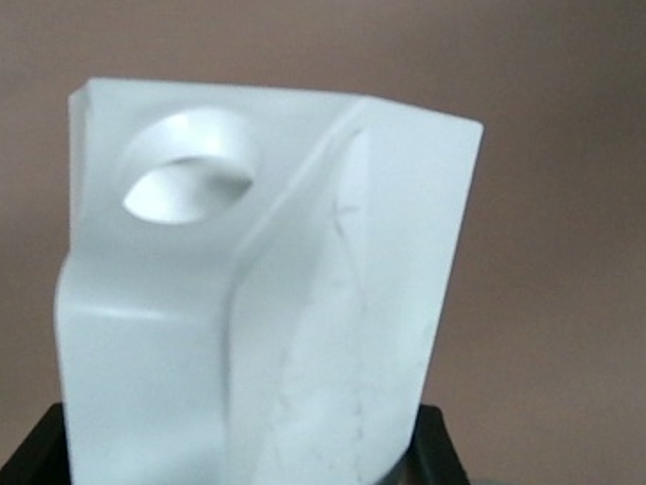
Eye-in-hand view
**What's the camera depth reading for the spot at pixel (20,391)? I need it in cm. Just the number.**
50.3

**What's the camera depth reading for the spot at pixel (345,439)? I need it in cm. Just the number.**
14.4

**What's the camera depth reading for the spot at pixel (27,468)? I need it in cm. Just the number.**
12.6

**What's the camera depth reading for the spot at pixel (600,139)? I need it in cm. Just the number.**
52.3

